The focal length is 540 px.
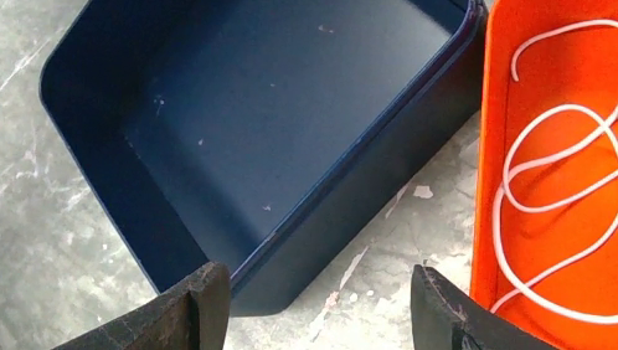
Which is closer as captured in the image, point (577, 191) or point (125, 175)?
point (577, 191)

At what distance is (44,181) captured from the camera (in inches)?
15.19

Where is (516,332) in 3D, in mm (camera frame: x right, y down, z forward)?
(35, 27, 88)

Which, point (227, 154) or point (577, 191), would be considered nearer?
point (577, 191)

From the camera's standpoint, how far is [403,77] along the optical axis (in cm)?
26.4

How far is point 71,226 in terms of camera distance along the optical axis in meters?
0.363

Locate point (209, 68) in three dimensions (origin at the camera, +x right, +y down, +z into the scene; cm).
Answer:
(-5.9, -6.3, 32.9)

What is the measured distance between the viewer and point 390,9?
10.89 inches

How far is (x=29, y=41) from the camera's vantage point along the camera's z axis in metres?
0.428

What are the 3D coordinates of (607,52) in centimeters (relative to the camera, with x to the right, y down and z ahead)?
(12.4, -5.1, 21.8)

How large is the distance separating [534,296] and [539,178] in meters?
0.061

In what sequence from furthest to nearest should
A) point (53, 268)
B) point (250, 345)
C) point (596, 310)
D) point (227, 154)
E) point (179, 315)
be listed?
point (53, 268)
point (227, 154)
point (250, 345)
point (596, 310)
point (179, 315)

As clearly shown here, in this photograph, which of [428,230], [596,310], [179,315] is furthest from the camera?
[428,230]

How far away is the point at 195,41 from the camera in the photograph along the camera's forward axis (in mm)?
340

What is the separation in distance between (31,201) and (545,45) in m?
0.345

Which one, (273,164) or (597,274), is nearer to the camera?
(597,274)

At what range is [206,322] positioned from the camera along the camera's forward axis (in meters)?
0.122

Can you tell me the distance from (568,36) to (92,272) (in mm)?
300

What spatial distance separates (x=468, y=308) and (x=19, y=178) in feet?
1.260

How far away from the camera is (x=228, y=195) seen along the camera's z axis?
303 mm

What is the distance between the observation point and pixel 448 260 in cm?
23.7

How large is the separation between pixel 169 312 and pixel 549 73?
19.4 cm

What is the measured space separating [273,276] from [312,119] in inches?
3.59
